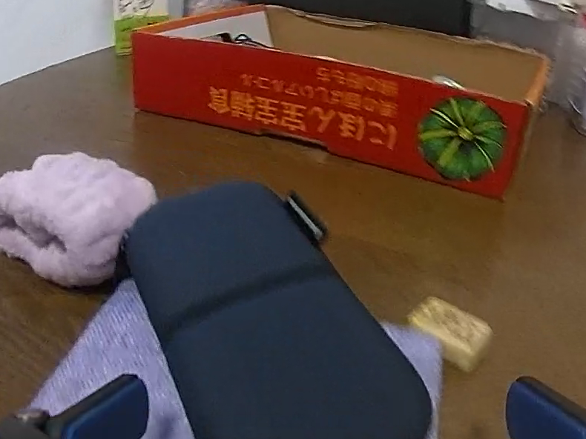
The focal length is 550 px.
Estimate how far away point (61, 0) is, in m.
0.829
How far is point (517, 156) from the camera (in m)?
0.340
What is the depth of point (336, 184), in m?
0.355
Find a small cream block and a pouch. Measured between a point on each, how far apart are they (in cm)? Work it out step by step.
Small cream block: at (451, 331), depth ≈ 22.1 cm
Pouch: at (269, 339), depth ≈ 17.0 cm
Gap in the image plane ≈ 6.9 cm
Depth gap = 22.1 − 17.0 = 5.1 cm
Distance = √(gap in the image plane² + depth gap²) = √(6.9² + 5.1²) = 8.6 cm
